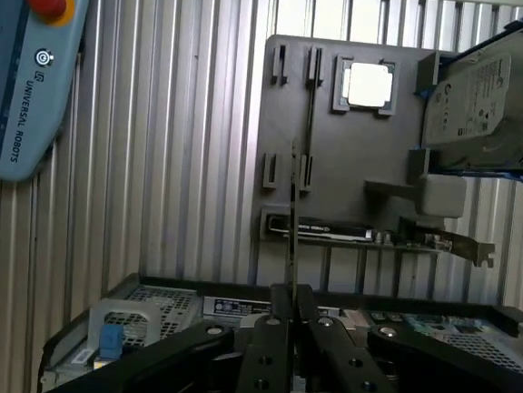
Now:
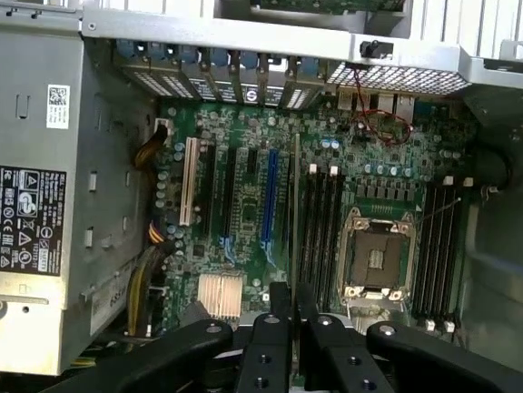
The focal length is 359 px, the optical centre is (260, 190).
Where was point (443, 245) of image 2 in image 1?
out of view
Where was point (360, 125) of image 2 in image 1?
hidden
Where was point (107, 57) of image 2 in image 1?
hidden
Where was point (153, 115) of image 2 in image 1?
hidden
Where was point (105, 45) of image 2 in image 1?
hidden
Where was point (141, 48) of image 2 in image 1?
hidden
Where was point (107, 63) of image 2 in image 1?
hidden
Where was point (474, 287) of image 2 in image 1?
out of view
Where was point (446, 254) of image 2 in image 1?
out of view
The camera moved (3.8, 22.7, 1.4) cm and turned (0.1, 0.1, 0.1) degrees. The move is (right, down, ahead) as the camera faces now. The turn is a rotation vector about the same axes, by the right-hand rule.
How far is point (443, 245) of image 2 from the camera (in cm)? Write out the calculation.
In image 1: out of view, so can't triangulate
Depth ≈ 36.8 cm
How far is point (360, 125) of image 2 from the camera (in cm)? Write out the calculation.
In image 1: hidden, so can't triangulate
Depth ≈ 35.5 cm
